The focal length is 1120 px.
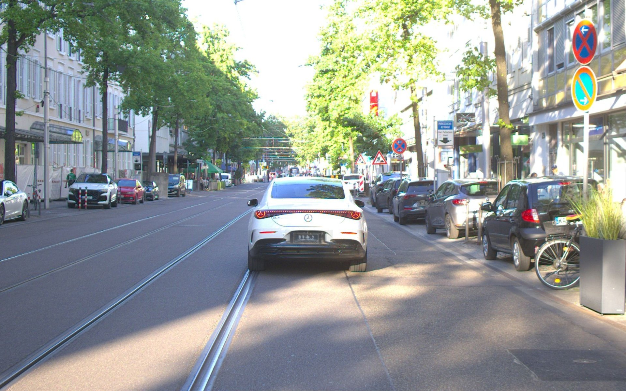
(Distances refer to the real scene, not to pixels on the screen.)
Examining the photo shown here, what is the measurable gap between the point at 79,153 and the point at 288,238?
57.2m

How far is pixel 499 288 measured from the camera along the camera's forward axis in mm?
15538

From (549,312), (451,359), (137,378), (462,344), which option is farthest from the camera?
(549,312)

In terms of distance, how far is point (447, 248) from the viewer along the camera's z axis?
943 inches

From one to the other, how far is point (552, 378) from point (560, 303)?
5530 millimetres

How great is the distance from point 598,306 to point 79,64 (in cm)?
6220

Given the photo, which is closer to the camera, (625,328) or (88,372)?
(88,372)

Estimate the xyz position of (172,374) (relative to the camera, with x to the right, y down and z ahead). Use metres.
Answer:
(-1.04, 1.37, 8.37)

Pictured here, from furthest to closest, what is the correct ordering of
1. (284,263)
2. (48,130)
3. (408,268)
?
1. (48,130)
2. (408,268)
3. (284,263)

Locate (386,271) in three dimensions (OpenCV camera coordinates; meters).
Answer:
(1.19, 1.26, 17.58)

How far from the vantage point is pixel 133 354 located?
31.1 ft

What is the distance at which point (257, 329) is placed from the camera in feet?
35.3

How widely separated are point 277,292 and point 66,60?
55.9 meters

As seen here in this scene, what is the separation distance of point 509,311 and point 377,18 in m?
30.5

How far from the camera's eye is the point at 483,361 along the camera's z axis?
917cm

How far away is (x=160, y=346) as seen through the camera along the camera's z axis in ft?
32.0

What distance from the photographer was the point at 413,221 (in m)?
34.7

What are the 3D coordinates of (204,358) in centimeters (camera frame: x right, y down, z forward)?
(-88, 136, 918)

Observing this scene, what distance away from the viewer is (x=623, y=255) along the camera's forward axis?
40.0 feet

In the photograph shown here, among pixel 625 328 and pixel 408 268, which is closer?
pixel 625 328

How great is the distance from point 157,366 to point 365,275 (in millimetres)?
8267

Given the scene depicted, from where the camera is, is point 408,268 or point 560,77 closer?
point 408,268

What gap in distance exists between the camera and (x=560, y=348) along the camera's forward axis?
32.9 ft
